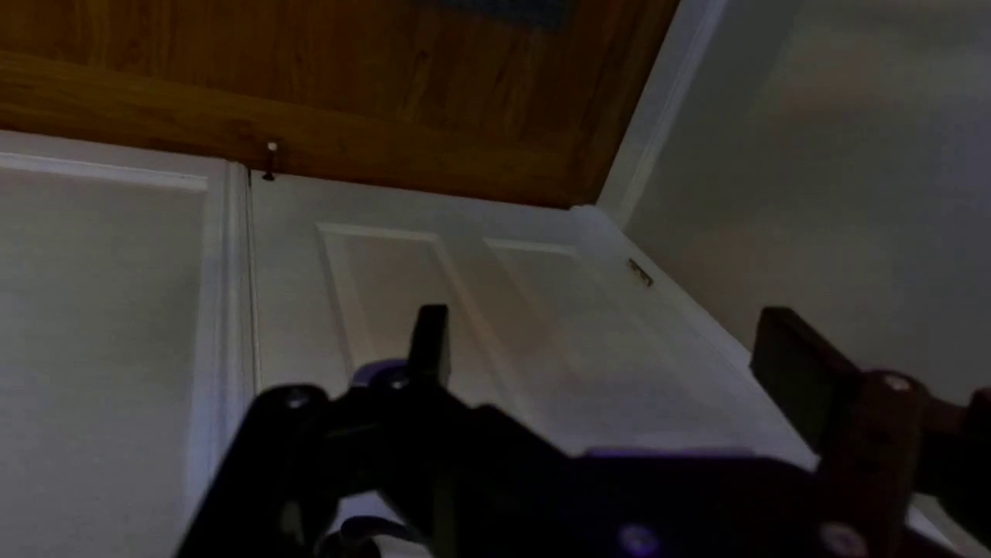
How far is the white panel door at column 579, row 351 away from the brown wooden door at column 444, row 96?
A straight line from the white panel door at column 579, row 351 to the brown wooden door at column 444, row 96 would be 67.7 cm long.
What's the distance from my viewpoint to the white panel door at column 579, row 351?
From the look of it, the white panel door at column 579, row 351 is 98.9 cm from the camera.
